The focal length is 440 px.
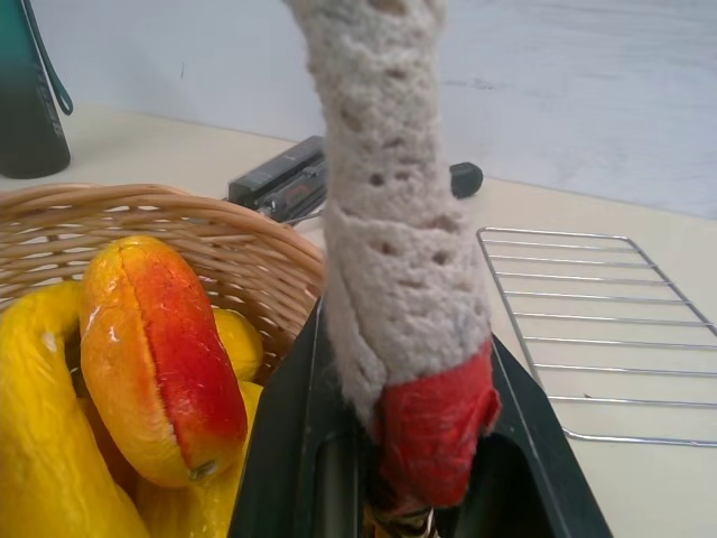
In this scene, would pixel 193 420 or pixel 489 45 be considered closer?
pixel 193 420

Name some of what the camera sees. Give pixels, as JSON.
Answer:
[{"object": "basket handle", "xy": [392, 224]}]

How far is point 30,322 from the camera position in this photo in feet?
0.527

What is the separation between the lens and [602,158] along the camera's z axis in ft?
1.689

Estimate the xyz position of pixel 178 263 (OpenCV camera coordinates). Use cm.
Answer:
(-6.8, -0.2, 17.1)

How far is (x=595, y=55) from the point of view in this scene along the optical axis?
0.468 m

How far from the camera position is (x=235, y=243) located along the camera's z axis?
19.9cm

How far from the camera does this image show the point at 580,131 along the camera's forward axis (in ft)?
1.665

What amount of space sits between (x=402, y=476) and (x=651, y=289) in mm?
399

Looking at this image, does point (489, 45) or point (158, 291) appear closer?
point (158, 291)

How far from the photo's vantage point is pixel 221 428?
14.2 centimetres

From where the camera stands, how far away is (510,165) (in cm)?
54.6

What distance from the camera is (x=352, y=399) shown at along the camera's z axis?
0.204 feet

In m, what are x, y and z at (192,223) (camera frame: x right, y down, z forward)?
(-0.071, -0.020, 0.195)

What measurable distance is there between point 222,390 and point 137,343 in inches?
1.23

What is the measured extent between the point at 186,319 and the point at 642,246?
47.2 cm
